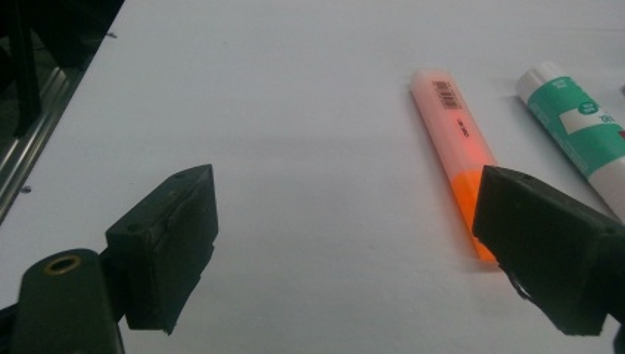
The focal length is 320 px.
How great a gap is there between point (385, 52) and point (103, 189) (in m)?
0.19

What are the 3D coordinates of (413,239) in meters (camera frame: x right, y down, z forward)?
(0.046, 0.028, 0.145)

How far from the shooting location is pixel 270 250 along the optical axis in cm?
13.7

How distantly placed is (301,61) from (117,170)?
129mm

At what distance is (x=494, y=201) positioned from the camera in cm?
8.9

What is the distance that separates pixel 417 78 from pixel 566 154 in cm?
9.2

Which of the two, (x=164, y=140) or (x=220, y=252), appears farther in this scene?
(x=164, y=140)

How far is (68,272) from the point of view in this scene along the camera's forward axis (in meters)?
0.06

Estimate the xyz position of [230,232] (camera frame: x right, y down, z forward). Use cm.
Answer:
(-3.6, 2.4, 14.1)

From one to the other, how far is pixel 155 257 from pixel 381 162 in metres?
0.13

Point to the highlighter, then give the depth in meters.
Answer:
(454, 152), 0.159 meters

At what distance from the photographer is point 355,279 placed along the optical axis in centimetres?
13.2

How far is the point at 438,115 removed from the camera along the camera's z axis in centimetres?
17.3

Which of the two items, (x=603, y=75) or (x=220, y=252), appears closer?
(x=220, y=252)

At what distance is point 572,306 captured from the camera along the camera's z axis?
2.65 inches

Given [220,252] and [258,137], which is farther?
[258,137]

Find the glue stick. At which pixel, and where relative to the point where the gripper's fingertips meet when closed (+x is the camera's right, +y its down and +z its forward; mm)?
(577, 130), offset (129, -27, 55)

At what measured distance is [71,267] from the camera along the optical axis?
60 mm

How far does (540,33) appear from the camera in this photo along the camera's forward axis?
0.26 metres
